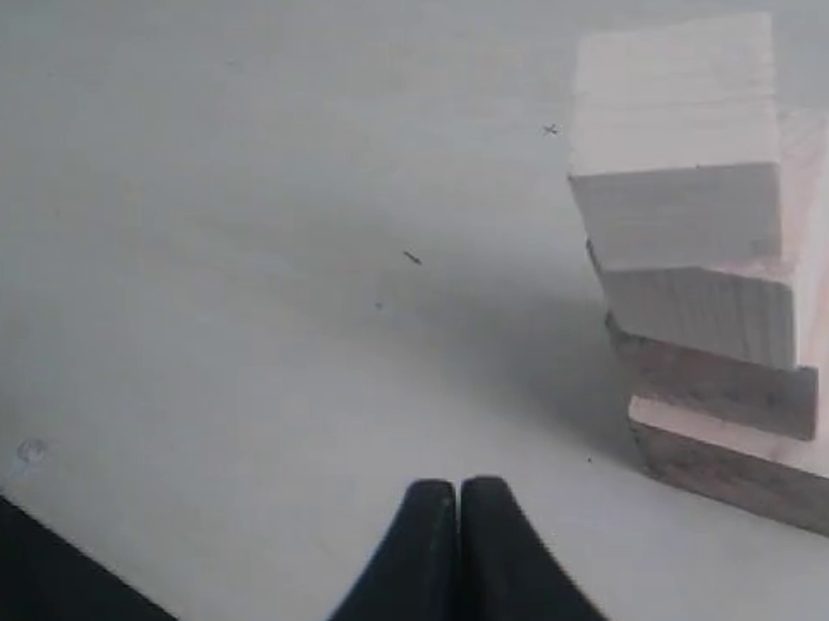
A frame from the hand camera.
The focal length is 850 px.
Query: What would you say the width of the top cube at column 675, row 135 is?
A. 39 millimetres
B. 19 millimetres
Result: A
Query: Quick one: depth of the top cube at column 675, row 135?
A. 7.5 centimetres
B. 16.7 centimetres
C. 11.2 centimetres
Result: B
